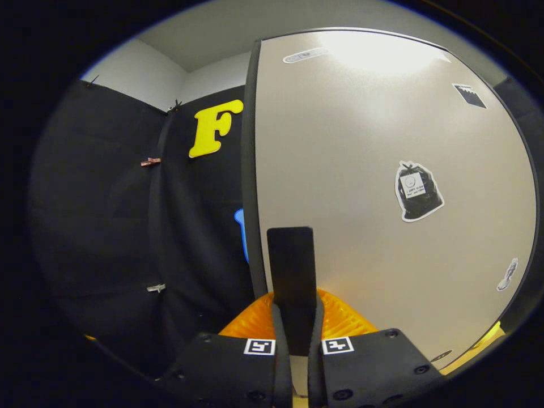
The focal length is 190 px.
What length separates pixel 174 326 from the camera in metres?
0.607

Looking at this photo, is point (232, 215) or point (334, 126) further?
point (232, 215)

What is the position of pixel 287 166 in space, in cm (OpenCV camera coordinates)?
(1.2, -3.4, 14.2)

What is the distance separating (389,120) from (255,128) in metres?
0.122

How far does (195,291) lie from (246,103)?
751 mm

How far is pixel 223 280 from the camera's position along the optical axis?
0.599m

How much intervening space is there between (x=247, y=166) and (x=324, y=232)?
0.088 m

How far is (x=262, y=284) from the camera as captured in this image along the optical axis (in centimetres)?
13.9

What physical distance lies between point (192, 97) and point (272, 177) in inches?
34.30

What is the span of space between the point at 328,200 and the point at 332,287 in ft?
0.256

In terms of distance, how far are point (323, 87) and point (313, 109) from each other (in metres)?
0.036

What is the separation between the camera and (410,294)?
0.341 feet

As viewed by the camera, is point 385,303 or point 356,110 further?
point 356,110

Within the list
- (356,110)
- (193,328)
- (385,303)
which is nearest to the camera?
(385,303)

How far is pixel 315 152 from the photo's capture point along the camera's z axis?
13.7cm

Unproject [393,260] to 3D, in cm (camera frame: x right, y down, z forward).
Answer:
(9.4, 5.0, 11.3)

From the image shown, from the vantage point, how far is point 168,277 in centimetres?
62.3

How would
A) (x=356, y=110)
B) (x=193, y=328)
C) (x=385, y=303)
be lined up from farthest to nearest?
(x=193, y=328) > (x=356, y=110) > (x=385, y=303)

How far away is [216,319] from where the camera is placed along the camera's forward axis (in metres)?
0.611

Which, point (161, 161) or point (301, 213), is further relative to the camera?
point (161, 161)

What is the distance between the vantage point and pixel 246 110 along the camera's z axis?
0.519 feet

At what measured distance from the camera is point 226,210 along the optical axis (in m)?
0.642

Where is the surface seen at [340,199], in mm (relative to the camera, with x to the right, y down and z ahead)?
(51, -4, 129)
